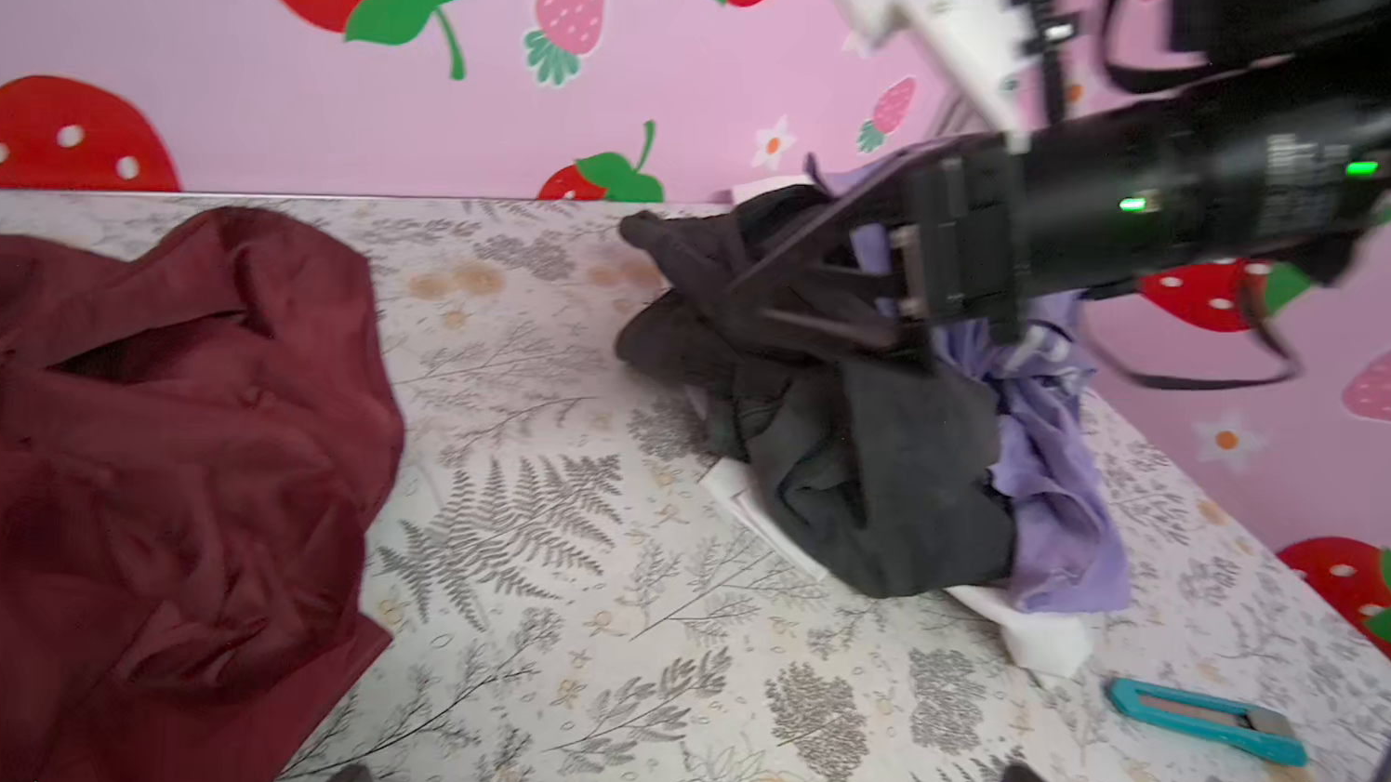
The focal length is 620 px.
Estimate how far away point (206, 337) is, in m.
0.339
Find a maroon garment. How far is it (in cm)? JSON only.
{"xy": [111, 454], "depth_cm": 28.2}
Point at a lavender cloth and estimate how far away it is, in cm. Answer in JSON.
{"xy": [1071, 566], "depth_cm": 37.8}
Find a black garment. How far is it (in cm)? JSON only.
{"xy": [867, 443], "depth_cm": 35.8}
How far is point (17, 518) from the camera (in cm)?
21.3
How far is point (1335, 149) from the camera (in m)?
0.174
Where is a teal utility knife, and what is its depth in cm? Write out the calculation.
Position in the image: (1245, 725)
Opposite edges: (1108, 685), (1303, 745)
Apparent size = sqrt((1303 - 1108)^2 + (745 - 685)^2) = 204 px
Real size ≈ 13.8 cm
Depth = focal length * real size / apparent size = 620 * 13.8 / 204 = 41.9 cm
